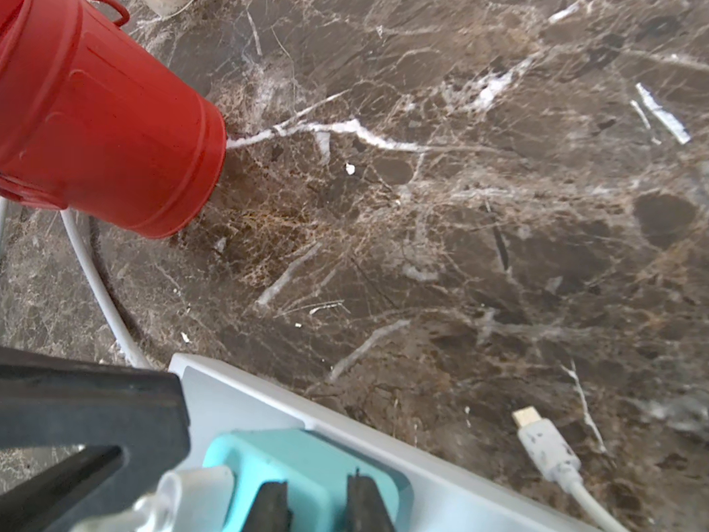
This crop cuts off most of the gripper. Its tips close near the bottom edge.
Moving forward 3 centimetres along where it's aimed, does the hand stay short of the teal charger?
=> No.
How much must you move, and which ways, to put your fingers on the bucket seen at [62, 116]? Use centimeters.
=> left 11.3, up 4.8, forward 13.5
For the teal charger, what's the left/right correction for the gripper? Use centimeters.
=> left 0.6
